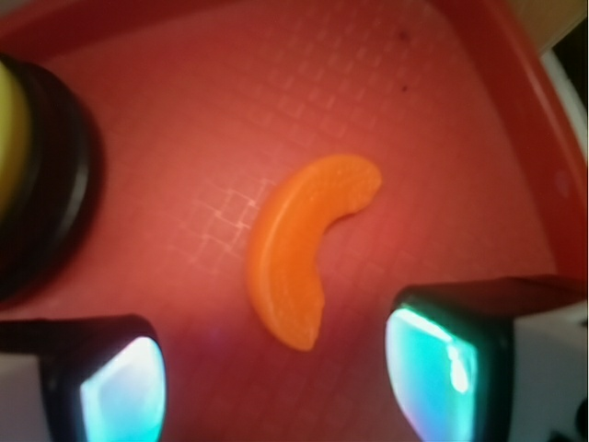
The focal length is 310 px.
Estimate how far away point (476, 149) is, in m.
0.106
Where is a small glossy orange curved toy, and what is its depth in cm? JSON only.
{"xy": [336, 186], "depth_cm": 9.0}
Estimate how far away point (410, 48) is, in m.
0.111
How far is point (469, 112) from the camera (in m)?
0.108
